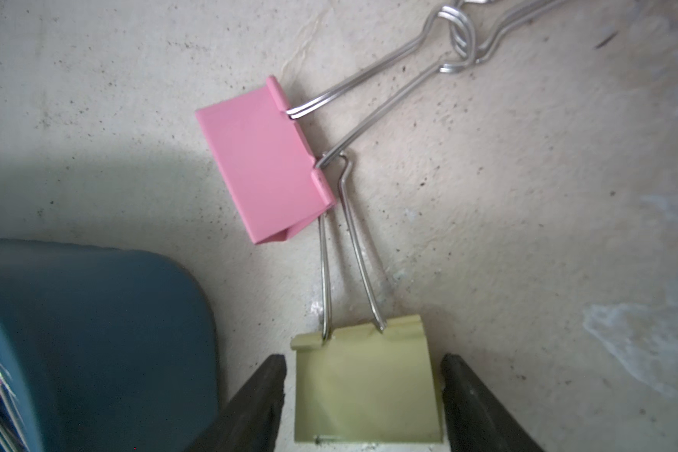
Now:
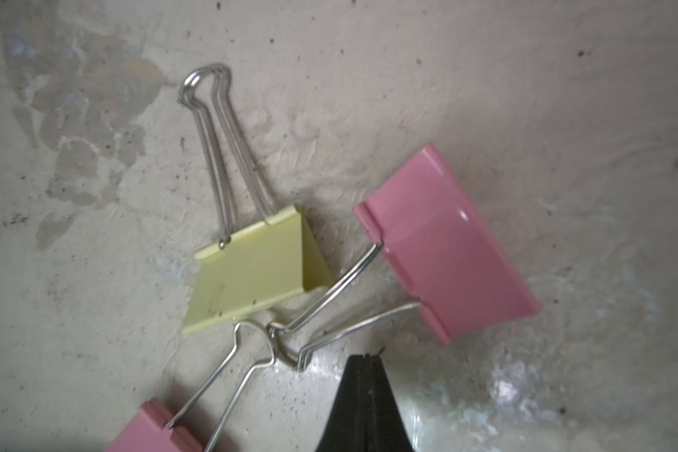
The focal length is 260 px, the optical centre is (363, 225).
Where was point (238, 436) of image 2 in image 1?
[362, 151]
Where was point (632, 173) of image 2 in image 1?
out of view
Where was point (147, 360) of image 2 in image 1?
[270, 51]
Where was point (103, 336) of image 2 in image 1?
[221, 21]
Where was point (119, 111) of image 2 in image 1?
out of view
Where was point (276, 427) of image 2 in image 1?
[417, 143]
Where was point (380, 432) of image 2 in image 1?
on the gripper
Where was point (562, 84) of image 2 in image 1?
out of view
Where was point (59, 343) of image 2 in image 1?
[166, 30]
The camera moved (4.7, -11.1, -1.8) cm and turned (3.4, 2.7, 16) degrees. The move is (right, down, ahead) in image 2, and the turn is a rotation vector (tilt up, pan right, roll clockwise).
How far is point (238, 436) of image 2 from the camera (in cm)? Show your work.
Same point in image 1: (362, 151)
Lens distortion: small, but non-square pixels can throw off triangulation
Estimated depth: about 12.1 cm
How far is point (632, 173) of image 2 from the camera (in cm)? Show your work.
Same point in image 1: out of view, so can't triangulate
Estimated depth: about 8.2 cm
